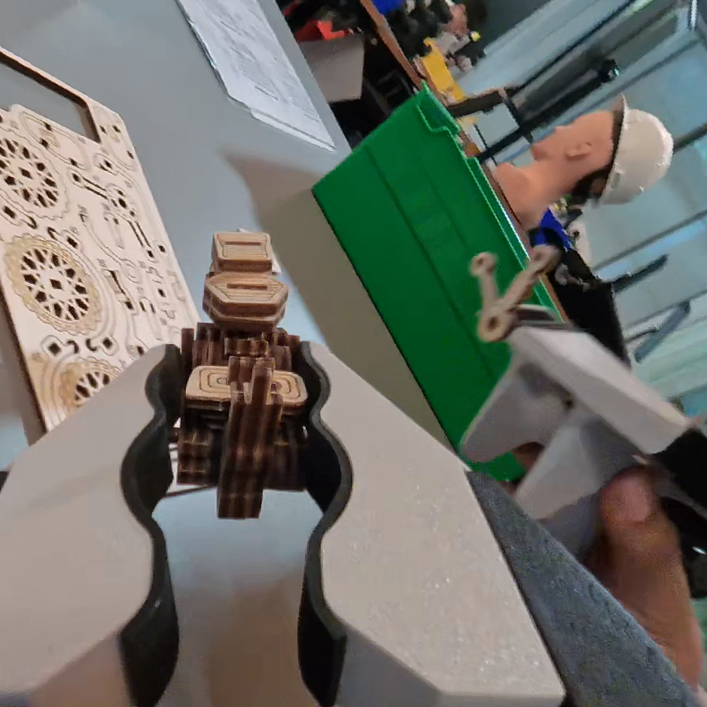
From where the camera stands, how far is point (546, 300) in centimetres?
62.1

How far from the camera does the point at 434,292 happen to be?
46.1 cm

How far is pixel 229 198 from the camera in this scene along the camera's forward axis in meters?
0.326

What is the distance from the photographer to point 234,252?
14.7 cm

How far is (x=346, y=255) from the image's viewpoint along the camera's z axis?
1.566ft

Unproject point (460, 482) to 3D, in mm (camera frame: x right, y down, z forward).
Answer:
(15, 20, 95)

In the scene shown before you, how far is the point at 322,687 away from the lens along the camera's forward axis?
0.249 feet

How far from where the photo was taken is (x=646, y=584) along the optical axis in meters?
0.250

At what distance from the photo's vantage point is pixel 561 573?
0.081 m

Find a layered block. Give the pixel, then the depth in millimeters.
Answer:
[241,416], 114 millimeters

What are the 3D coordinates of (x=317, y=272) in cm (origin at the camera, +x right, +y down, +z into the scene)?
(-2.7, -5.0, 39.6)
